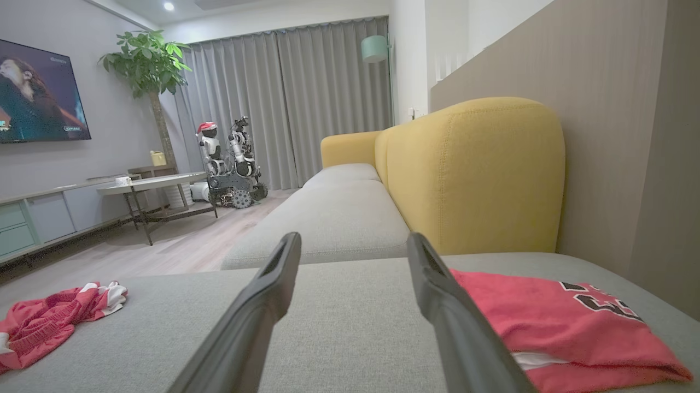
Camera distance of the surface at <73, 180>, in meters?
2.241 m
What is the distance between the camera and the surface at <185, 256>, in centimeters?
171.6 cm
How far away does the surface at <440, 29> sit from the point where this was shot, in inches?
66.2 in
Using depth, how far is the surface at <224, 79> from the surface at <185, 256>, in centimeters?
293.7 cm
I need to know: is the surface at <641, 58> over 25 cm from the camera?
Yes
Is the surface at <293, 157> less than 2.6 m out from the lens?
No
